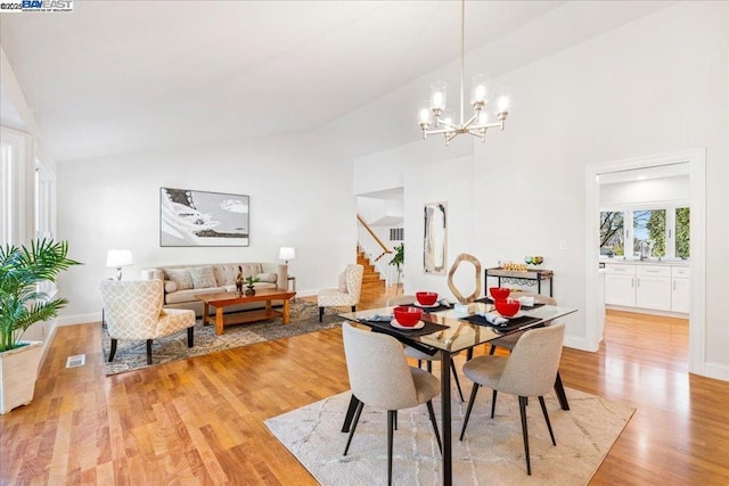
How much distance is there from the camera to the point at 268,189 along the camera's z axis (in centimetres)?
736

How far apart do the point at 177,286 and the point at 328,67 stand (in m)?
4.19

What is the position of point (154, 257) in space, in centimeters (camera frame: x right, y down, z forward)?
(-365, 26, 595)

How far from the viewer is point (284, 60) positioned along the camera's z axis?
3443 mm

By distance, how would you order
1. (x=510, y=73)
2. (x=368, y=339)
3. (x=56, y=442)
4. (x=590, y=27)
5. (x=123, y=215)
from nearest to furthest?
(x=368, y=339), (x=56, y=442), (x=590, y=27), (x=510, y=73), (x=123, y=215)

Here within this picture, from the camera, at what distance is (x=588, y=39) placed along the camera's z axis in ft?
12.7

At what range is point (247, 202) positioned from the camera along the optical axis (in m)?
7.04

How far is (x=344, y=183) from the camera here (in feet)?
27.9

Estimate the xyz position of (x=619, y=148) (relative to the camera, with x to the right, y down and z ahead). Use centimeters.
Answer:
(280, -104, 377)

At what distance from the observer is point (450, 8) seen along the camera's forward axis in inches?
120

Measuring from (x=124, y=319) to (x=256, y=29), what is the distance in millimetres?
3032

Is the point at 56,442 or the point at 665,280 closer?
the point at 56,442

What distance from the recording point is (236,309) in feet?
19.0

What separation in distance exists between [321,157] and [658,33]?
6154mm

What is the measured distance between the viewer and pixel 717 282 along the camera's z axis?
10.6 ft

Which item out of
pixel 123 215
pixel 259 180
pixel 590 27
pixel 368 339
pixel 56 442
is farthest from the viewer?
pixel 259 180

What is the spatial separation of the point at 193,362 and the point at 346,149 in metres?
5.73

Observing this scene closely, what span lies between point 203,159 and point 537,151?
5676mm

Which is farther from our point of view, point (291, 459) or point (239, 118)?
point (239, 118)

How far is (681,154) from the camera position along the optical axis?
3.36 metres

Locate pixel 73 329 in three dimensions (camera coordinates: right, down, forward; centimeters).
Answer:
(-423, 126, 497)

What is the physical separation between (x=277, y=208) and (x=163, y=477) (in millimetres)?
6033
